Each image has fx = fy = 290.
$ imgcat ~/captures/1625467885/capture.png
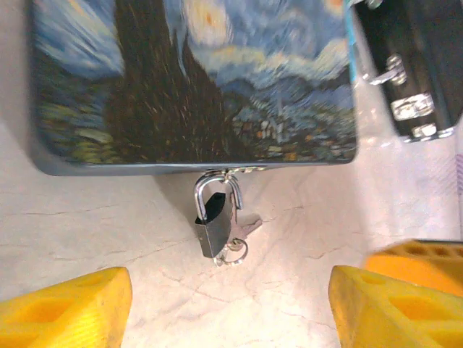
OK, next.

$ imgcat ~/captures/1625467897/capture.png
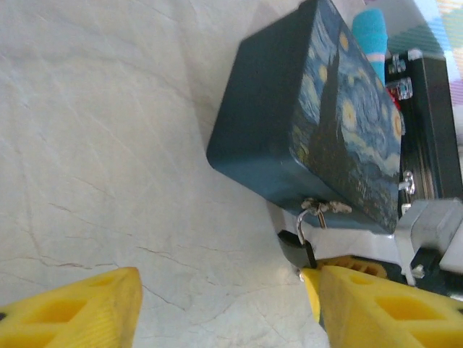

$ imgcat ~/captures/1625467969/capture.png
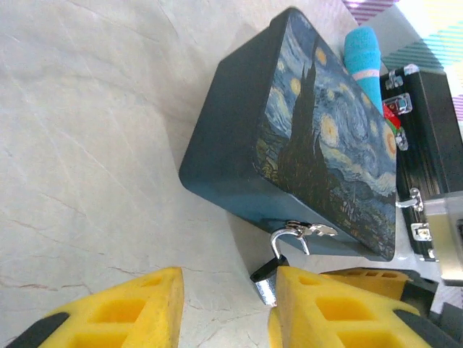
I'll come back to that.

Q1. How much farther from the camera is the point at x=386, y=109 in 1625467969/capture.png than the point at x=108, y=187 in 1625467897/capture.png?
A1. 25 cm

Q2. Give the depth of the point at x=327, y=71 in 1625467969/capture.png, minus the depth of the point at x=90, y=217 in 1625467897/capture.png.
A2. 5 cm

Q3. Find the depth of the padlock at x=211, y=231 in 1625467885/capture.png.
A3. approximately 17 cm

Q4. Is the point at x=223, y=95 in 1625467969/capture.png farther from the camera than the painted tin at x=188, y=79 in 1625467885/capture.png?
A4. yes

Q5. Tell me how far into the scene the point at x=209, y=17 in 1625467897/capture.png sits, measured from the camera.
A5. approximately 22 cm

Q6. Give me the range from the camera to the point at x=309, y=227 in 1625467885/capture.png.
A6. approximately 26 cm

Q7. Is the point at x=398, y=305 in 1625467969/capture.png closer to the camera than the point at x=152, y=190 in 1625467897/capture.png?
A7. yes

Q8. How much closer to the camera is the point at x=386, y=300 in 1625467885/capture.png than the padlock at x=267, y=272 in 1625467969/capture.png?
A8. 15 cm

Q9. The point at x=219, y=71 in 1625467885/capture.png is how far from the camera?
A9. approximately 12 cm

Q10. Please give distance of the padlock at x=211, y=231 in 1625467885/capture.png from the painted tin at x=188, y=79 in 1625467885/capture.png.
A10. approximately 9 cm

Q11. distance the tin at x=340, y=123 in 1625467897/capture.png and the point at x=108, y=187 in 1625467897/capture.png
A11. approximately 15 cm

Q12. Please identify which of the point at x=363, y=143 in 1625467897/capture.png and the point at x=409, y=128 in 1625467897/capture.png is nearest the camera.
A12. the point at x=363, y=143 in 1625467897/capture.png

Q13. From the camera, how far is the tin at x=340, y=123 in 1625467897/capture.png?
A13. approximately 19 cm

